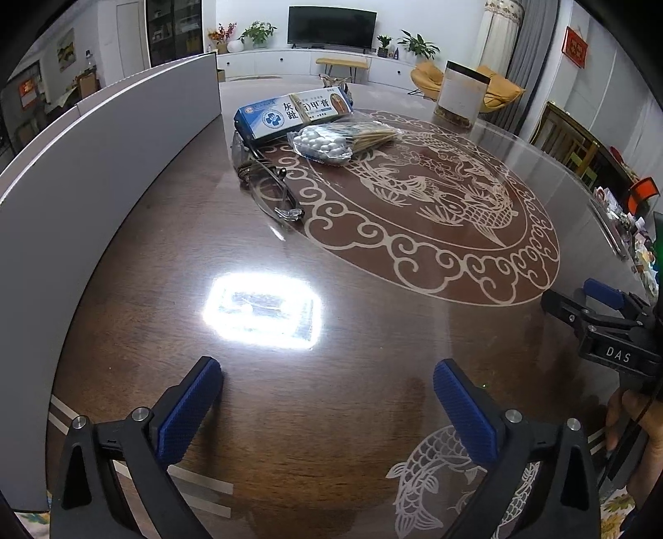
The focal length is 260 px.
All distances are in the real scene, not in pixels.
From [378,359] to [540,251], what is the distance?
20.7cm

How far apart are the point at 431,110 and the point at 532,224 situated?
0.317 metres

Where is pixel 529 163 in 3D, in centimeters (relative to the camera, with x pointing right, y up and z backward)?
(38.5, 23.3, -32.4)

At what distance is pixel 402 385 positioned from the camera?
115 mm

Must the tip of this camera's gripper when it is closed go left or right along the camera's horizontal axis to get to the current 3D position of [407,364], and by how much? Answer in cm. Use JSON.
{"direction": "right", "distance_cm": 4.2}

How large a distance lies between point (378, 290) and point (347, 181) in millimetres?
104

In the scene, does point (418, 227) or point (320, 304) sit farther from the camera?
point (418, 227)

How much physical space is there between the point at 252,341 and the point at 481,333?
0.431ft

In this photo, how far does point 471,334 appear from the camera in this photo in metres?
0.132

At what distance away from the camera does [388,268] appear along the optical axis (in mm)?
152

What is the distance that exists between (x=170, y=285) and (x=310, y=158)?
0.157 m

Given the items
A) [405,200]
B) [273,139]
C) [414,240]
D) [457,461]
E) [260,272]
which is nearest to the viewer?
[457,461]

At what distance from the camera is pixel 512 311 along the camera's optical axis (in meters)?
0.143

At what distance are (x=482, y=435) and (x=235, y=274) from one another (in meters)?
0.141

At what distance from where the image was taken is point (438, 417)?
0.106 meters

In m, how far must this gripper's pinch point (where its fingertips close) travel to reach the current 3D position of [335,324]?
0.016

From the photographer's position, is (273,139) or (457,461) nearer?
(457,461)

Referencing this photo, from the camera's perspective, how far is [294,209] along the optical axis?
6.43 inches

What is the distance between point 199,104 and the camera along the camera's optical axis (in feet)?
0.719

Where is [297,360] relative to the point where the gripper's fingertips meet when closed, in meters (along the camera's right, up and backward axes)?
(-0.013, -0.001, 0.012)

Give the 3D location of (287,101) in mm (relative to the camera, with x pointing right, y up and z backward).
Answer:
(-39, 191, -212)

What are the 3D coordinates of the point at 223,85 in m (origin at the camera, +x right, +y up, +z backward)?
(-0.221, 0.437, -0.393)

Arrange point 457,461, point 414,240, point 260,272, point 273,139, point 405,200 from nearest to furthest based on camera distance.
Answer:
point 457,461
point 260,272
point 414,240
point 405,200
point 273,139

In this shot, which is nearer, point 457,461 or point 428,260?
point 457,461

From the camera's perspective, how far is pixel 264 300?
5.26 inches

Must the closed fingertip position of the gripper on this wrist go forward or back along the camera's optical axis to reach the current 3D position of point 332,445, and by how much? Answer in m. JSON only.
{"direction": "back", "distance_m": 0.033}

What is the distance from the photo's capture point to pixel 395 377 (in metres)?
0.117
